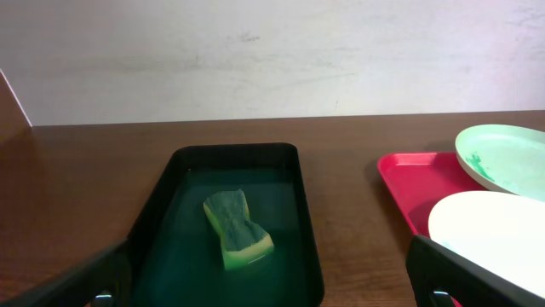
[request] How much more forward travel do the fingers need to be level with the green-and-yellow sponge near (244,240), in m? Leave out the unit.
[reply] 0.155
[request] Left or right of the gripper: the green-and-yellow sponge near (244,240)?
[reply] left
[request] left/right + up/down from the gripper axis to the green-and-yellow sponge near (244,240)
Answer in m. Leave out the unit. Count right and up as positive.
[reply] (-0.030, -0.141)
